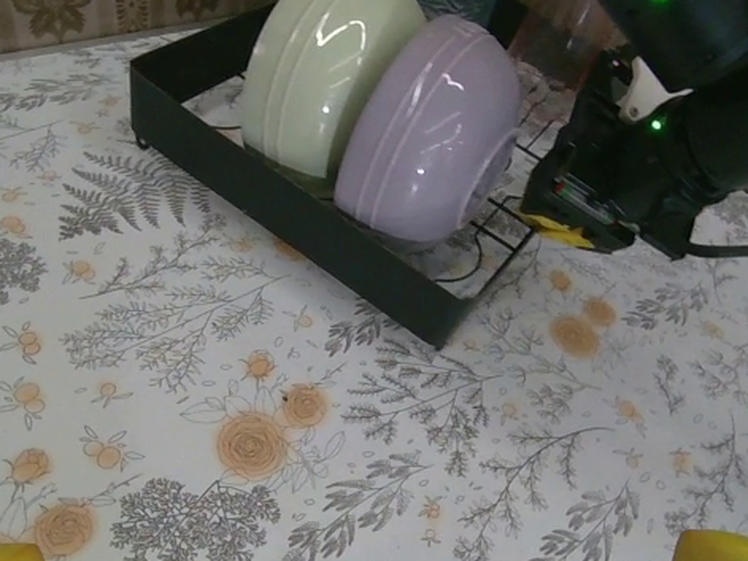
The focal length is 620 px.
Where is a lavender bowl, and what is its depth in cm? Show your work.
Position in the image: (431, 145)
Endpoints: (379, 231), (494, 39)
Apparent size = √((494 − 379)² + (231 − 39)²) = 224 px
Real size ≈ 12.8 cm
Distance = focal length × real size ÷ apparent size = 620 × 12.8 ÷ 224 = 35.4 cm
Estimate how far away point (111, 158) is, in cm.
46.5
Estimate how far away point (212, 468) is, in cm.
34.3
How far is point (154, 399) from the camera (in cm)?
35.9
